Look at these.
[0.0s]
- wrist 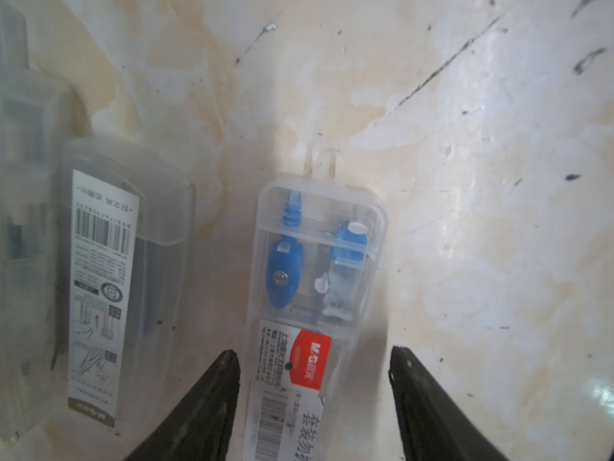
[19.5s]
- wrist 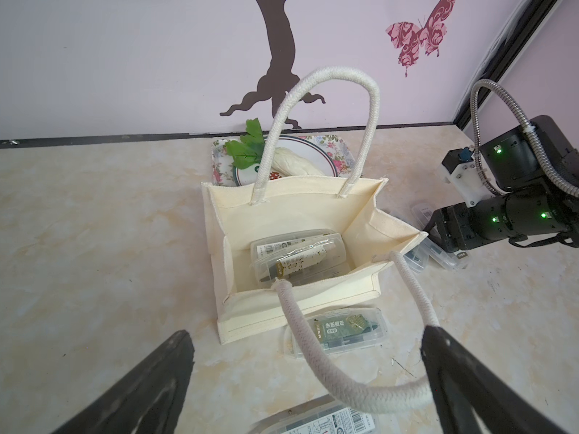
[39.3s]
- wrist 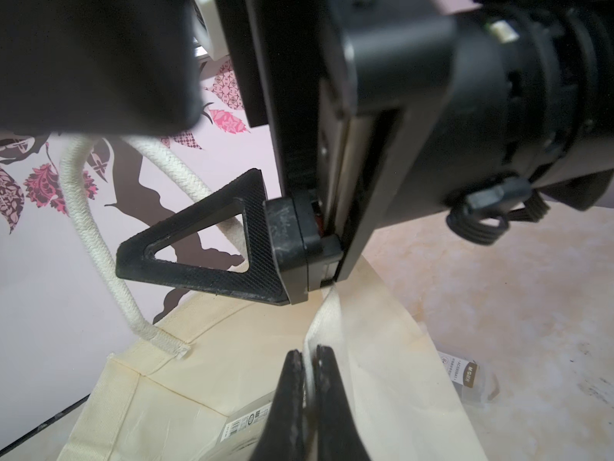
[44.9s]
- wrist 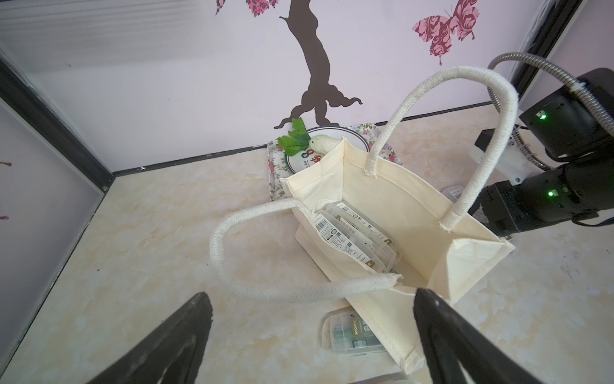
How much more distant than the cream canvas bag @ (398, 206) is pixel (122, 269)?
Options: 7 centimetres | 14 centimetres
7 centimetres
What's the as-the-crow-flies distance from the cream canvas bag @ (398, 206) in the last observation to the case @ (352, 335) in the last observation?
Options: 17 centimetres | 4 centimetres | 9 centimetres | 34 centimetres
17 centimetres
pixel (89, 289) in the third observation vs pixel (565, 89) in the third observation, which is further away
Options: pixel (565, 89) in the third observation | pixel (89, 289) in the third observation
pixel (89, 289) in the third observation
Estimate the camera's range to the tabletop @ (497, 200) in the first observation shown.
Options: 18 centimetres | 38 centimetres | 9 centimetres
9 centimetres
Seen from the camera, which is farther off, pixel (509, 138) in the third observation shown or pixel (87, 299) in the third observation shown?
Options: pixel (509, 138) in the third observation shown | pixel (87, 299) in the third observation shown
pixel (87, 299) in the third observation shown
